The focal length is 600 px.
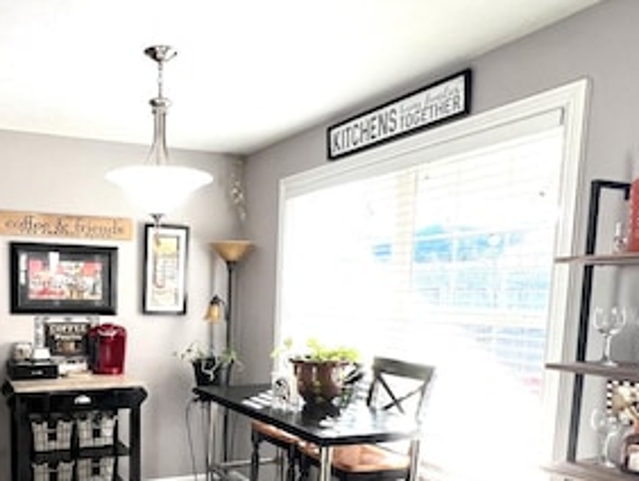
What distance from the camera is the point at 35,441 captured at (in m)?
3.04

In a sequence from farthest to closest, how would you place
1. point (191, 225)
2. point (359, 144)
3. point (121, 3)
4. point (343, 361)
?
point (191, 225)
point (359, 144)
point (343, 361)
point (121, 3)

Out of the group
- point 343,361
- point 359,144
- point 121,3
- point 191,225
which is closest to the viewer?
point 121,3

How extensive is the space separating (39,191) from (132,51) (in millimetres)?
1500

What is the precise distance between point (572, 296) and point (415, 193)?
95 centimetres

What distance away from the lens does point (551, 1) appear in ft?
8.09

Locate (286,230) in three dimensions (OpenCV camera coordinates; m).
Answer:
(-0.24, -0.05, 3.98)

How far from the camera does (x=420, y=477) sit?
2.83 metres

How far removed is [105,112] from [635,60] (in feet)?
7.68

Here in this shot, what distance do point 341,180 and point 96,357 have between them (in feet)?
6.02

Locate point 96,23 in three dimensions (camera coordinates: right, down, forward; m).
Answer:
(-0.84, -0.80, 2.28)

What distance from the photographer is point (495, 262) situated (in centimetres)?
277

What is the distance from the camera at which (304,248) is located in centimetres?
392

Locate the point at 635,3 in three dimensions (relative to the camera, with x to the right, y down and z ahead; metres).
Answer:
(0.93, -0.70, 2.41)

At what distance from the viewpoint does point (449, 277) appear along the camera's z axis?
2959mm

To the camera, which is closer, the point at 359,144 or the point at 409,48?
the point at 409,48

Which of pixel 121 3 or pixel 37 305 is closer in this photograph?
pixel 121 3

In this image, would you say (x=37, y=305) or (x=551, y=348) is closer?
(x=551, y=348)

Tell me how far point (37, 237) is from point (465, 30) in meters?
2.53

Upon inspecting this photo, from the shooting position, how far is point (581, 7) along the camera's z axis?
99.8 inches

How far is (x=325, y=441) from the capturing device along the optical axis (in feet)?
7.47

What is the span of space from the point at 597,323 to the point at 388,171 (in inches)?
52.6

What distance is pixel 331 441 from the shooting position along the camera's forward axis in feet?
7.48
